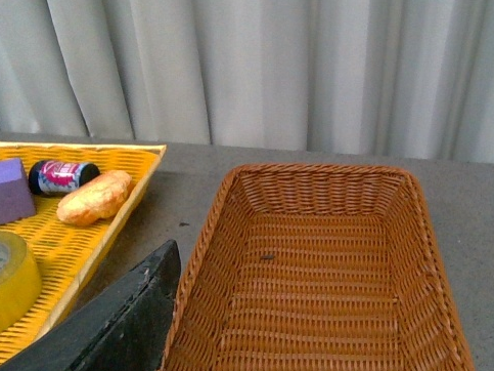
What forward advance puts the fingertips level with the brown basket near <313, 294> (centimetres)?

Approx. 21.7 cm.

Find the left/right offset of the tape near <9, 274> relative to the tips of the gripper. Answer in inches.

Estimate: 11.7 in to the left.

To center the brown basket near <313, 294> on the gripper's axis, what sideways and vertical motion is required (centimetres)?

It's 0.1 cm to the left and 26.1 cm down.

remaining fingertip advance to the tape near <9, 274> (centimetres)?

About 20.6 cm.

